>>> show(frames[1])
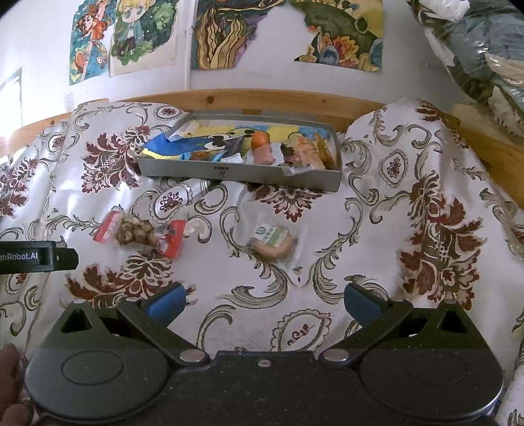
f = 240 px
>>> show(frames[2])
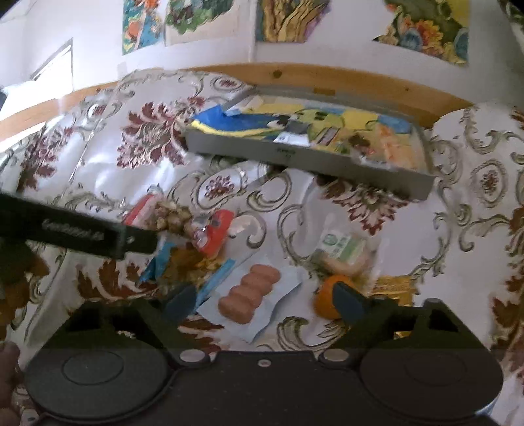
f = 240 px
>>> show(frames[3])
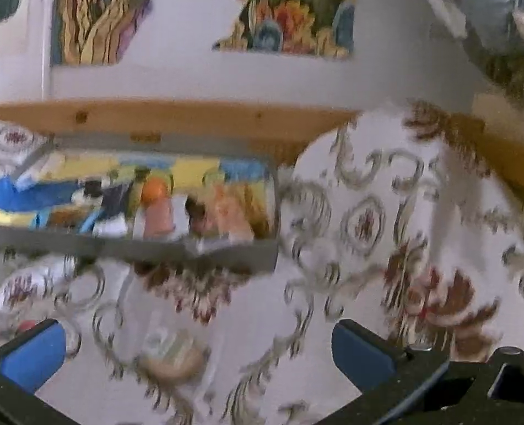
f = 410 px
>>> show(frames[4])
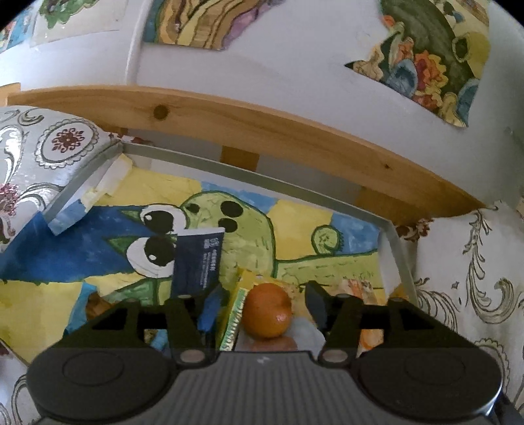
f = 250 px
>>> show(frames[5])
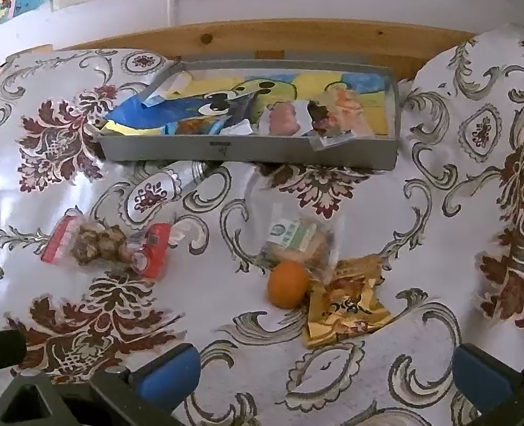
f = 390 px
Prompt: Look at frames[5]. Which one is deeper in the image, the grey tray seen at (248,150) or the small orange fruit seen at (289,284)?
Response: grey tray

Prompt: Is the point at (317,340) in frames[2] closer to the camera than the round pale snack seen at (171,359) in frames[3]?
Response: Yes.

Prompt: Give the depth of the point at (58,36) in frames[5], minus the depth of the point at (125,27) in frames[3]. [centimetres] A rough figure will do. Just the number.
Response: 10

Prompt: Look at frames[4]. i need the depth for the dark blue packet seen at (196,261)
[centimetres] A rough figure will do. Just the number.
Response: 19

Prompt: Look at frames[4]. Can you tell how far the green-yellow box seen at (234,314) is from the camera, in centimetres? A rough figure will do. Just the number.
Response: 17

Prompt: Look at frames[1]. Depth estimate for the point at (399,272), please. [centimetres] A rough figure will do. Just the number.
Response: 23

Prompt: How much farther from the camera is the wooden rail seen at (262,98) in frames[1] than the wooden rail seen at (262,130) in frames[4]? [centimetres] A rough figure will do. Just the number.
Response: 28

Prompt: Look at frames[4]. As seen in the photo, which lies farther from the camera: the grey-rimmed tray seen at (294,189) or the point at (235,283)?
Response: grey-rimmed tray seen at (294,189)

